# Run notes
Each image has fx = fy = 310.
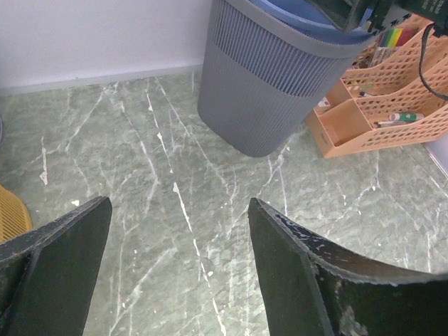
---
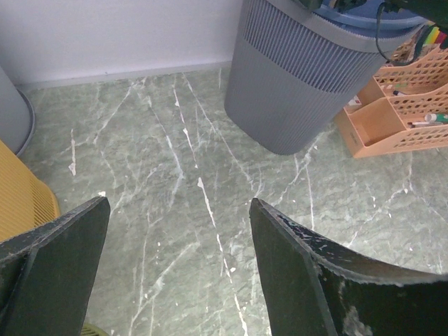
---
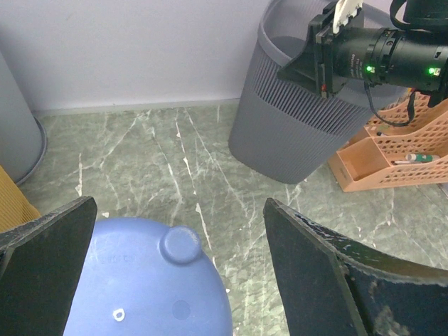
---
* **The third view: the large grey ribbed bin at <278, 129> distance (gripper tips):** 43.7 cm
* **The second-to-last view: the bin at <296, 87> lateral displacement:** right by 16.3 cm
